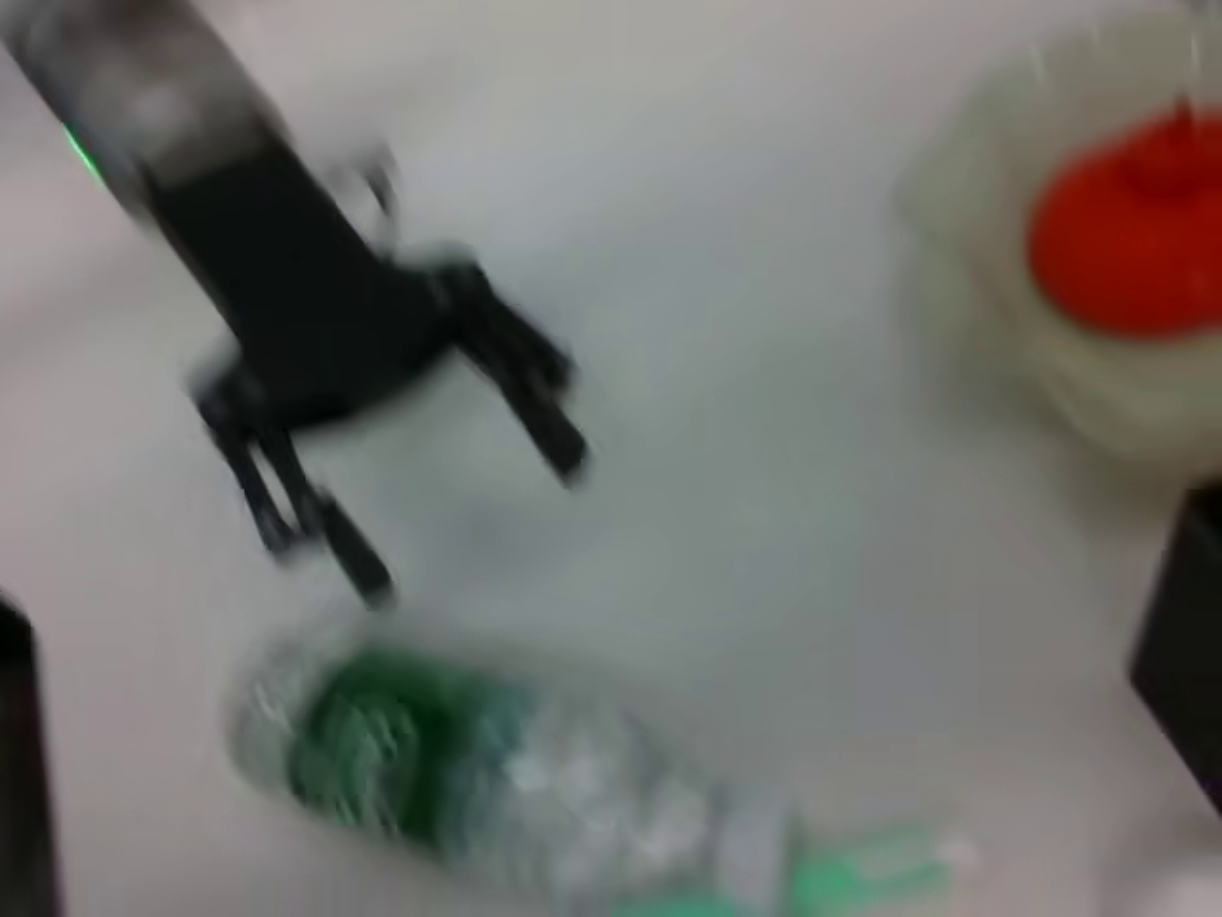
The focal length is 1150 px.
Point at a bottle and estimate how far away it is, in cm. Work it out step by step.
Position in the image: (527, 784)
Edges: (237, 702), (786, 861)
Apparent size = √((786 - 237)² + (861 - 702)²) = 572 px
Real size ≈ 16.8 cm
Depth = focal length · real size / apparent size = 1150 · 16.8 / 572 = 33.8 cm
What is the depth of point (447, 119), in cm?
59.0
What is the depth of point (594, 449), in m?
0.45
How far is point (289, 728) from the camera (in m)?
0.34
